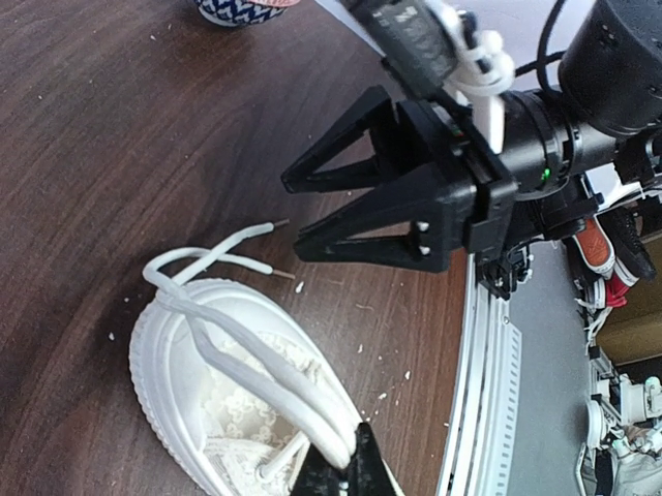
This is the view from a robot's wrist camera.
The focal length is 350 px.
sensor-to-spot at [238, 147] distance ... 23.6 cm
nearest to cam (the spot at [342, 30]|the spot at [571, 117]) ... the spot at [571, 117]
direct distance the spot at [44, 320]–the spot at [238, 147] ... 17.2 cm
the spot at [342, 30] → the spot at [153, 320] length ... 41.8 cm
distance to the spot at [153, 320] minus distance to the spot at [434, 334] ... -17.1 cm
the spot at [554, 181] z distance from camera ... 16.4 cm
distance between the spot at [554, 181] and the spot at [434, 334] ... 18.3 cm
